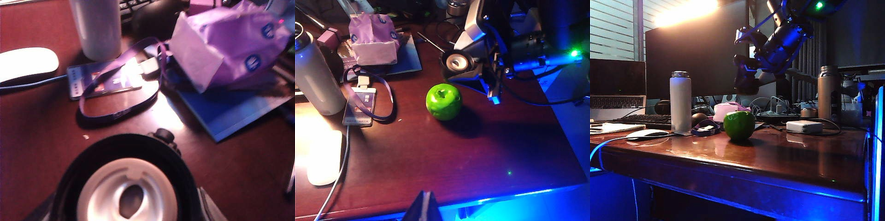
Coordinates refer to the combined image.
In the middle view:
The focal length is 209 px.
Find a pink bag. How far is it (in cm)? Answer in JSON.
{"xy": [373, 38], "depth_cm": 48.9}
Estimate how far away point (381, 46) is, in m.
0.50
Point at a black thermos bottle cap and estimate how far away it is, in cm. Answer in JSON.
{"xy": [456, 62], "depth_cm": 38.8}
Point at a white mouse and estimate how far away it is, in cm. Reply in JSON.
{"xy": [322, 157], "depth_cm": 40.9}
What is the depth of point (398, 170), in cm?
41.9
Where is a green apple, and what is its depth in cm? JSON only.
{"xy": [443, 102], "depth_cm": 43.6}
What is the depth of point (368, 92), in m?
0.51
